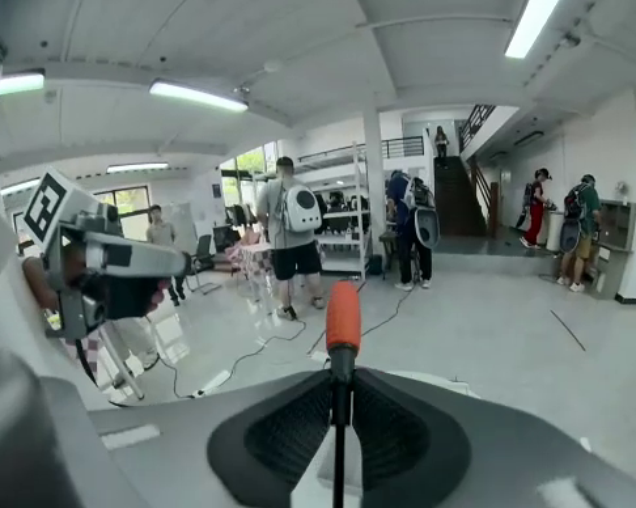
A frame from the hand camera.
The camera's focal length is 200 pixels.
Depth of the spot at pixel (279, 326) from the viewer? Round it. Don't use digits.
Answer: Two hundred centimetres
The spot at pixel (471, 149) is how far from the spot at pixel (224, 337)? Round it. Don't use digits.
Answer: Seven hundred four centimetres
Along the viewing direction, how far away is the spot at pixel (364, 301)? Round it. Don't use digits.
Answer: Two hundred twenty-eight centimetres
